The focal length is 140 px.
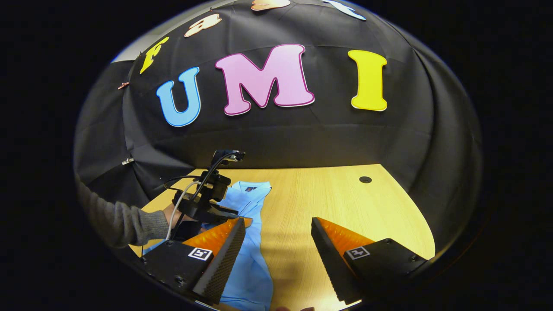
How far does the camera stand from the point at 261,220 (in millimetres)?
339

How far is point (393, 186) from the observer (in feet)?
1.24

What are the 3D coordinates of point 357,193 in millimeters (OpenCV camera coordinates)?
(278, 135, 408)

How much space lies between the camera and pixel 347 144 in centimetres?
55.6

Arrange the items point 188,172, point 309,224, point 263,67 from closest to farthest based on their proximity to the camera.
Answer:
point 309,224
point 263,67
point 188,172

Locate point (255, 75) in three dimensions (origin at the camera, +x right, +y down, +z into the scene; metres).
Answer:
(-0.085, -0.371, 0.449)

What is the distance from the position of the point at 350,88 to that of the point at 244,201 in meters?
0.62

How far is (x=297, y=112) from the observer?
51.5 centimetres

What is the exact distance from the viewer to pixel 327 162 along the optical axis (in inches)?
24.74

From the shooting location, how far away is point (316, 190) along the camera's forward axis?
0.47m

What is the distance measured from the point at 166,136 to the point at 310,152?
32.82 inches

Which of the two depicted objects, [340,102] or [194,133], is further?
[194,133]

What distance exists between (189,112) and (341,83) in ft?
2.31

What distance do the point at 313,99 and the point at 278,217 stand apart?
473 mm

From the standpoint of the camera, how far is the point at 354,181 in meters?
0.48

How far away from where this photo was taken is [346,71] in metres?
0.38

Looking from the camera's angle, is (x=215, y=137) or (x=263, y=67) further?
(x=215, y=137)

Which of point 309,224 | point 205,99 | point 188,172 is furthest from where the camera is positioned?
point 188,172

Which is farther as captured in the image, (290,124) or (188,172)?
(188,172)

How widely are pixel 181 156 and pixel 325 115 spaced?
843 millimetres

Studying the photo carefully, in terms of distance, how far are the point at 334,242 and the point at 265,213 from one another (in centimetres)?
31.1

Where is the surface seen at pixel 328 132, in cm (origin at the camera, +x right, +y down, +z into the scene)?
(21.4, -12.7, 54.2)

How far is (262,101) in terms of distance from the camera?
0.51 m
